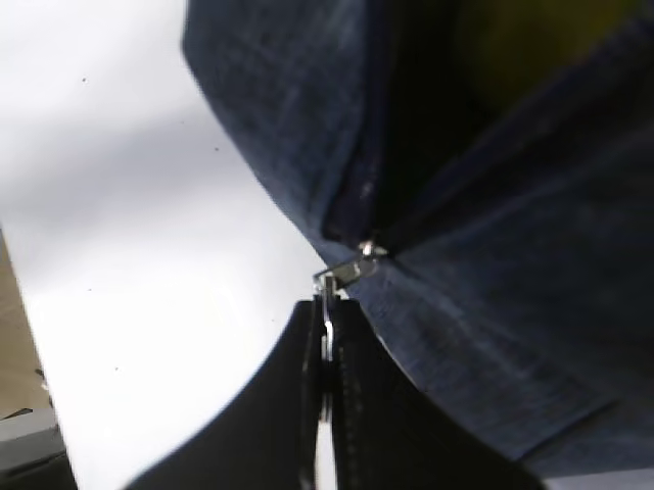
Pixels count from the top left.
### Distance of the surface at (x=312, y=396) from the lens in inches?
I'd say 3.1 in.

### Camera-to-surface at (x=41, y=322) range in inches?
The depth is 8.0 in.

### does the camera sit more than 4 in from the surface at (x=367, y=445)
(yes/no)
No.

### How far back from the lens is the surface at (x=363, y=315) in inches?
I'd say 4.2 in.

### Determine the distance from the surface at (x=160, y=97) to the surface at (x=141, y=338). Use inches.
4.5 in or so.

